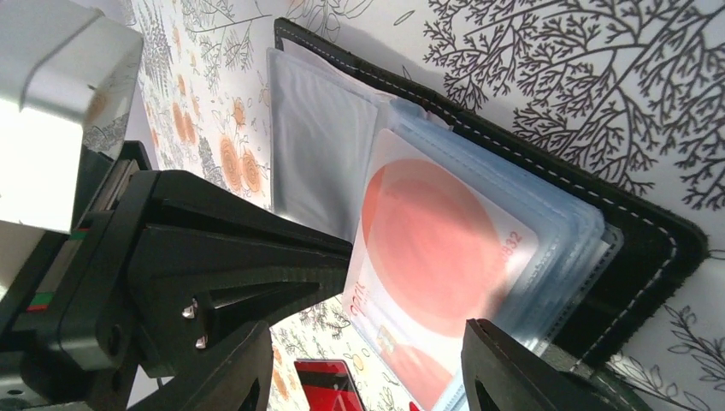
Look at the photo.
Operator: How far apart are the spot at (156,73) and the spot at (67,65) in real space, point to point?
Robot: The Euclidean distance from the spot at (156,73) to the spot at (67,65) measures 392 mm.
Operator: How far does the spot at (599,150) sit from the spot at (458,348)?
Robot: Taking depth into account, the spot at (458,348) and the spot at (599,150) are 66 mm apart.
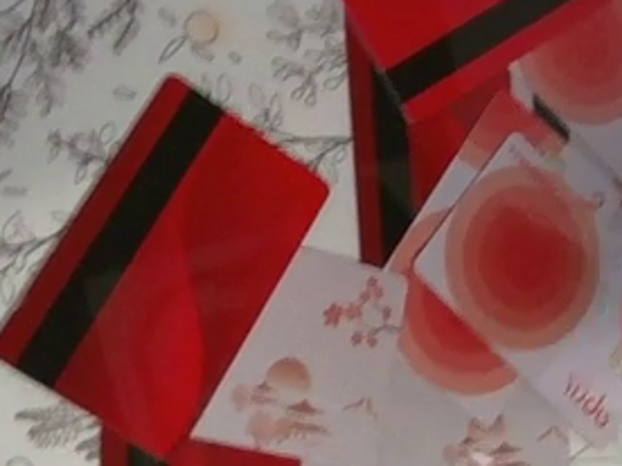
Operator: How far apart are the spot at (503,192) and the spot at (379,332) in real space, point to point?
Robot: The Euclidean distance from the spot at (503,192) to the spot at (379,332) measures 58 mm.
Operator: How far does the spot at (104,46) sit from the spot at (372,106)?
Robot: Taking depth into account, the spot at (372,106) and the spot at (104,46) are 76 mm apart.
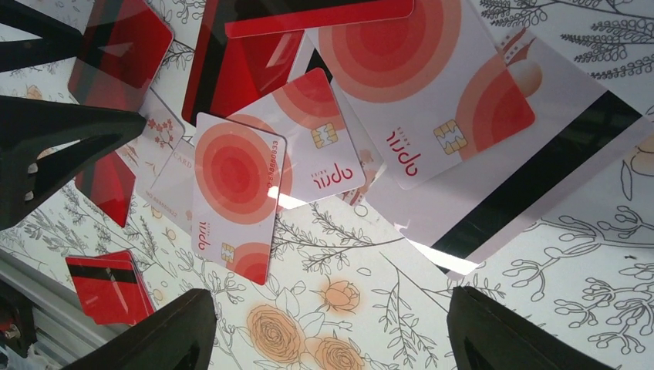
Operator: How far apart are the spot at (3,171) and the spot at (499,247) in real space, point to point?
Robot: The Euclidean distance from the spot at (3,171) to the spot at (499,247) measures 193 mm.
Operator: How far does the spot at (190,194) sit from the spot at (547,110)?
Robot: Taking depth into account, the spot at (547,110) and the spot at (190,194) are 175 mm apart.
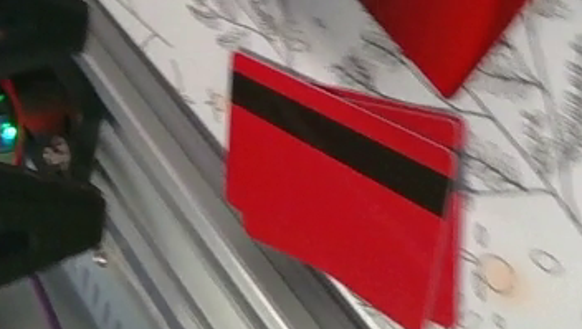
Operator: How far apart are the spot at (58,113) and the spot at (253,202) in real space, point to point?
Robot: The Euclidean distance from the spot at (58,113) to the spot at (253,202) measures 122 mm.
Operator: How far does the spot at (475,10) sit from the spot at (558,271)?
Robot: Taking depth into account, the spot at (558,271) and the spot at (475,10) are 58 mm apart.
